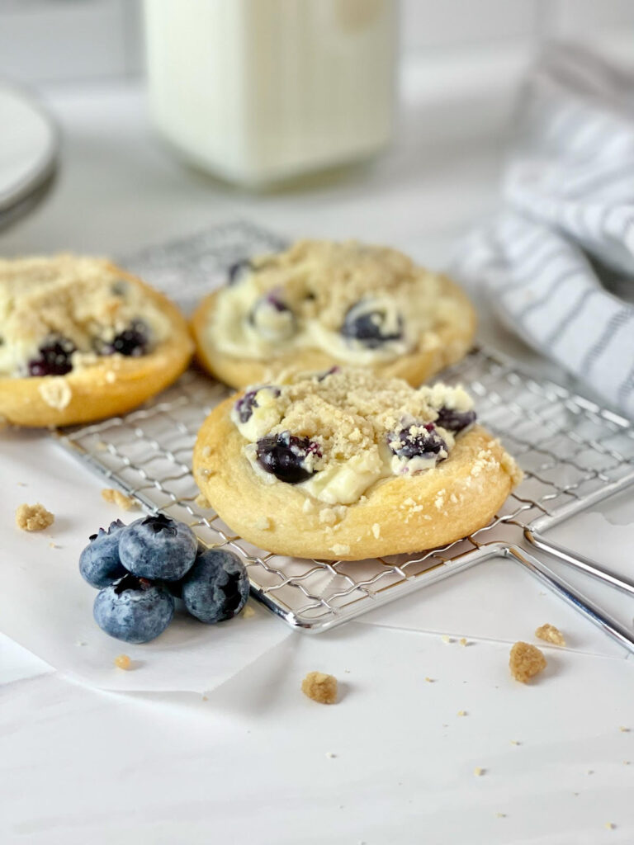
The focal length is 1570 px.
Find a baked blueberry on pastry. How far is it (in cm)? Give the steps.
Location: (351, 466)
Edge pixels: (194, 459), (521, 474)
Apparent size = √((521 − 194)² + (474 − 459)²) = 327 px
Real size ≈ 7.2 cm
Distance from the camera = focal length × real size / apparent size = 1570 × 7.2 / 327 = 34.6 cm
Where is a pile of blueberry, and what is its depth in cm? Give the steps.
Location: (159, 578)
Edge pixels: (79, 571), (247, 585)
Apparent size = √((247 − 79)² + (585 − 571)²) = 169 px
Real size ≈ 3.4 cm
Distance from the camera = focal length × real size / apparent size = 1570 × 3.4 / 169 = 31.6 cm
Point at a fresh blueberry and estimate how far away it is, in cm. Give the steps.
Location: (134, 609)
Edge pixels: (93, 610), (173, 608)
Apparent size = √((173 − 93)² + (610 − 608)²) = 80 px
Real size ≈ 1.6 cm
Distance from the camera = focal length × real size / apparent size = 1570 × 1.6 / 80 = 31.4 cm
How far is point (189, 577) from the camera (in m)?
0.321
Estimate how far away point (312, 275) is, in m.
0.418
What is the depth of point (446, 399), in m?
0.361
